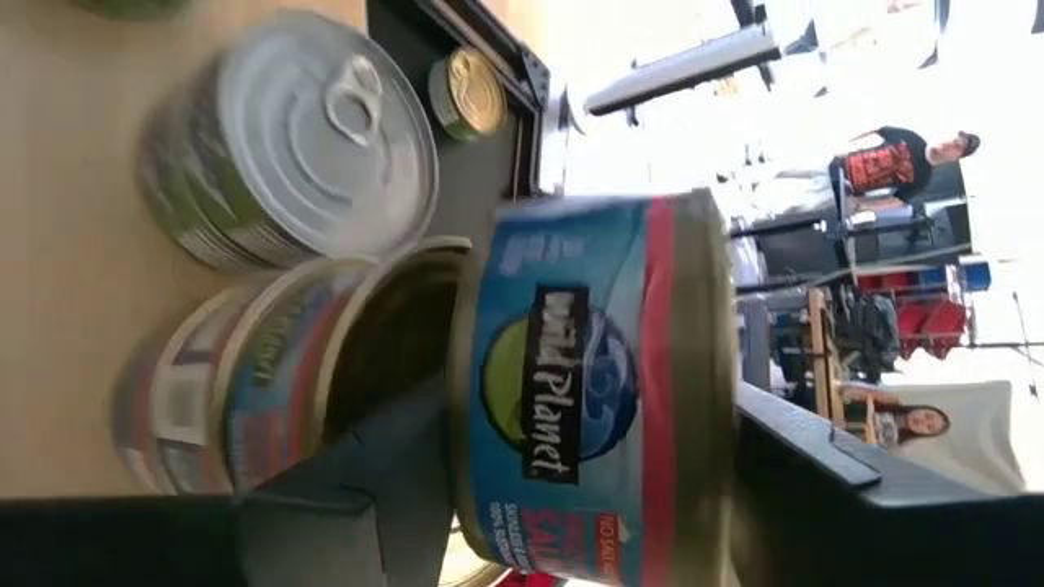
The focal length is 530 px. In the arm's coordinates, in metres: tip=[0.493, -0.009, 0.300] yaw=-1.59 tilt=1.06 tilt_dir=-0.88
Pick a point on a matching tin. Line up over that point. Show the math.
Matching tin: pixel (247, 400)
Going straight down, the gripper lands at: (228, 402)
Gap right in the image ≈ -0.037 m, after correcting for the viewing angle (in raw pixels, the point is right of the landing spot)
Gap up in the image ≈ -0.004 m
Image right, in the arm's axes = (cos(yaw), sin(yaw)) = (cos(-1.59), sin(-1.59)) = (-0.019, -1.000)
Image up, in the arm's axes = (-sin(yaw), cos(yaw)) = (1.000, -0.019)
Move = gap right × image right + gap up × image up = -0.037 × (-0.019, -1.000) + (-0.004) × (1.000, -0.019) = (-0.003, 0.037) m
Target = tip + move = (0.493, -0.009) + (-0.003, 0.037) = (0.490, 0.028) m
Length of the move = √((-0.003)² + 0.037²) = 0.037 m
Lined up before the move (within 0.02 m)? 0.037 ≥ 0.02, so no
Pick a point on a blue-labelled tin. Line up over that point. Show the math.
Blue-labelled tin: pixel (588, 383)
Going straight down, the gripper lands at: (228, 402)
Gap right in the image ≈ -0.026 m, after correcting for the viewing angle (in raw pixels, the point is right of the landing spot)
Gap up in the image ≈ -0.002 m
Image right, in the arm's axes = (cos(yaw), sin(yaw)) = (cos(-1.59), sin(-1.59)) = (-0.019, -1.000)
Image up, in the arm's axes = (-sin(yaw), cos(yaw)) = (1.000, -0.019)
Move = gap right × image right + gap up × image up = -0.026 × (-0.019, -1.000) + (-0.002) × (1.000, -0.019) = (-0.002, 0.026) m
Target = tip + move = (0.493, -0.009) + (-0.002, 0.026) = (0.491, 0.017) m
Length of the move = √((-0.002)² + 0.026²) = 0.026 m
Lined up before the move (within 0.02 m)? 0.026 ≥ 0.02, so no
